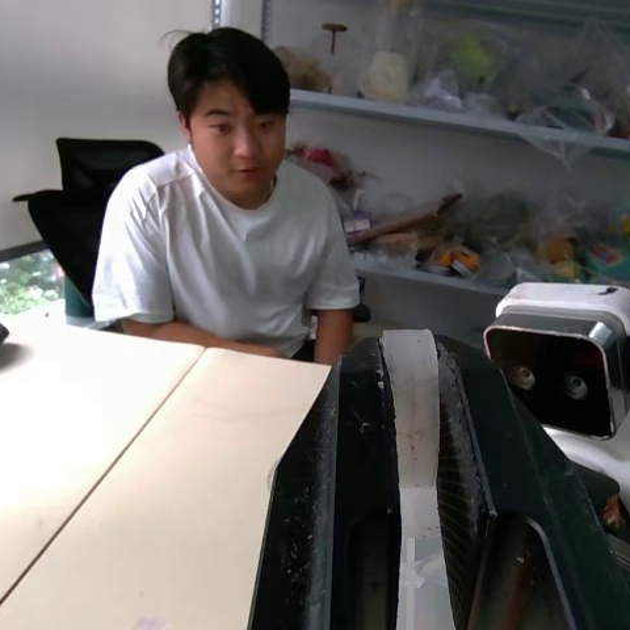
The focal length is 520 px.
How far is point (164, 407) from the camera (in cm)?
54.3
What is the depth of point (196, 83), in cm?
77.8
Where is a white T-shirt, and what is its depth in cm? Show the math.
Position in the image: (213, 265)
Endpoints: (103, 224), (354, 271)
Apparent span = sqrt((354 - 103)^2 + (271 - 224)^2) = 255 px
True span: about 48.0 cm
Depth = focal length * true span / apparent span = 520 * 48.0 / 255 = 97.9 cm
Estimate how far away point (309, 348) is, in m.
1.15
